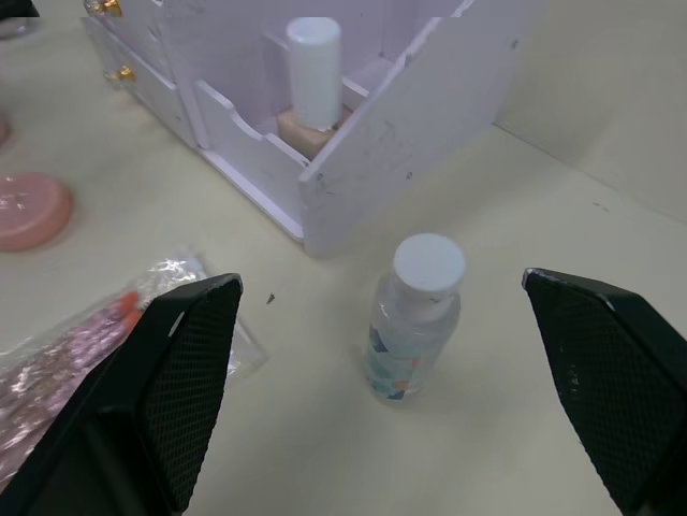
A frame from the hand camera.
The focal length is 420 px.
[request] Which sits further from the lens, point <176, 464> or point <488, 96>? Answer in JSON.
[reply] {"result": "point <488, 96>"}
[request] Which is closer to where the photo was taken from, point <123, 55> or point <584, 305>? Answer in JSON.
[reply] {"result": "point <584, 305>"}
[request] Which lies at the greater depth: point <419, 122> or point <220, 195>? Answer in JSON.
[reply] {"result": "point <220, 195>"}
[request] At what distance from the camera does point <24, 386> appear? (Unit: centimetres) Answer in JSON.
[reply] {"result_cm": 20.7}
[request] Please give distance of point <176, 464> from point <24, 386>. (Unit: centimetres) Answer in JSON.
[reply] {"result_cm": 19.7}
